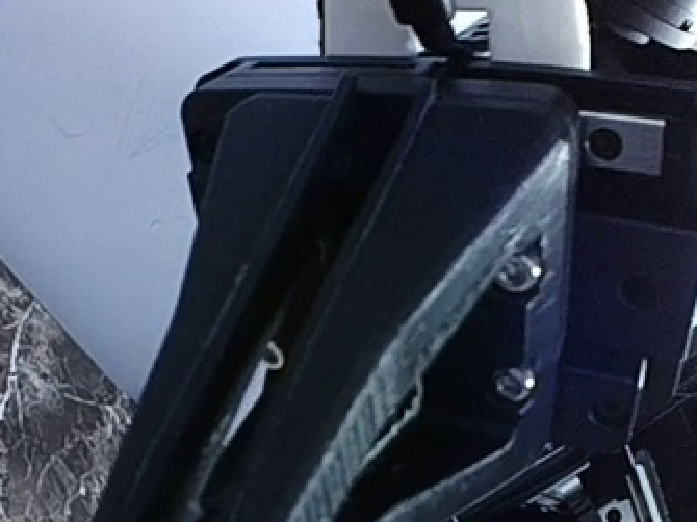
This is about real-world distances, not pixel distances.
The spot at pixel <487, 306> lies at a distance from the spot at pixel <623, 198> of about 3.3cm.
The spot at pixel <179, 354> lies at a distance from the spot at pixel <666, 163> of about 8.2cm.
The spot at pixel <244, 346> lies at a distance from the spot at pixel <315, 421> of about 1.8cm.
